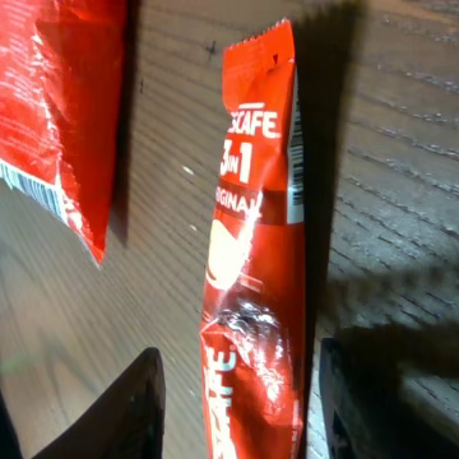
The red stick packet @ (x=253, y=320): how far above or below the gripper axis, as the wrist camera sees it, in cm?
up: 1.4 cm
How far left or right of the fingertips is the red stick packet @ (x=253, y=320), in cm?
right: 0.5 cm
